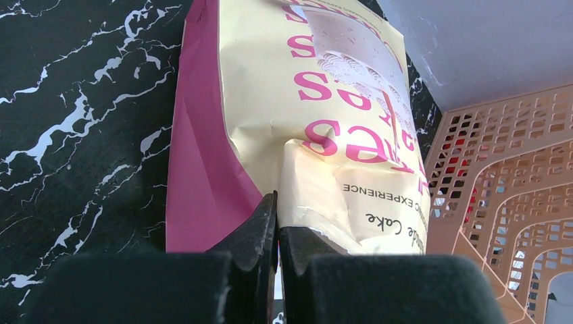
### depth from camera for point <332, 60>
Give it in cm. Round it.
16 cm

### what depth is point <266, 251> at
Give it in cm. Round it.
8 cm

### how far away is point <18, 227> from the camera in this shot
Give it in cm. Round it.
21 cm

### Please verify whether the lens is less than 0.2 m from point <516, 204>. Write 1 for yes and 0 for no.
0

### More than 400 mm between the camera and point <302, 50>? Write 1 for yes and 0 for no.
0

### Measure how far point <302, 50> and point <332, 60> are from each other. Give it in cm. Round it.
2 cm

